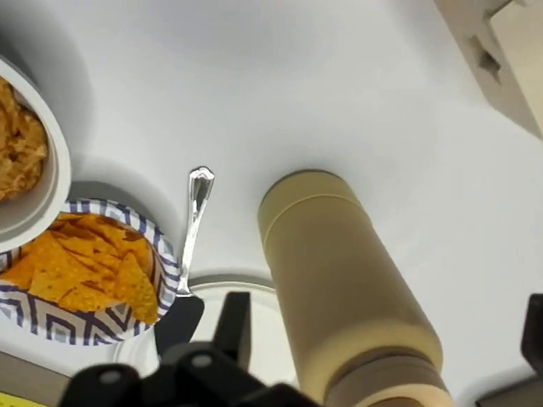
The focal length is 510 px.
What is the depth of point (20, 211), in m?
0.373
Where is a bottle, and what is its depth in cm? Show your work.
Pixel: (350, 286)
Edge pixels: (284, 320), (409, 287)
Apparent size = √((409 − 284)² + (320 − 287)²) = 129 px
Real size ≈ 8.5 cm
Depth = focal length × real size / apparent size = 510 × 8.5 / 129 = 33.6 cm
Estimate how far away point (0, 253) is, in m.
0.398
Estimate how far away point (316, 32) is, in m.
0.381
